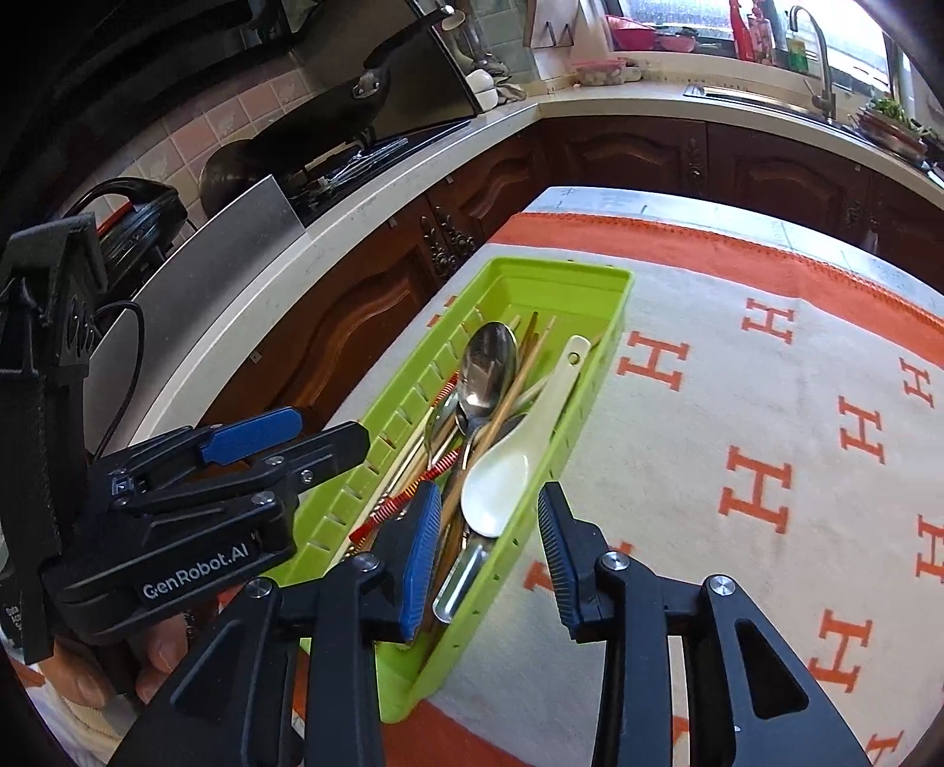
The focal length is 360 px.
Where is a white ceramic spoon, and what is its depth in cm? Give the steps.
Position in the image: (496, 483)
Edge pixels: (471, 528), (575, 335)
Apparent size = sqrt((575 - 471)^2 + (528 - 335)^2) = 219 px
True size: about 12.3 cm
Distance from the camera = focal length * true size / apparent size = 360 * 12.3 / 219 = 20.2 cm
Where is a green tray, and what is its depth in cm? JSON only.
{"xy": [584, 297], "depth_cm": 26.2}
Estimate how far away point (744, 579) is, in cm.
13.7
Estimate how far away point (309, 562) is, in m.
0.190
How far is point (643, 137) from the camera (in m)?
0.525
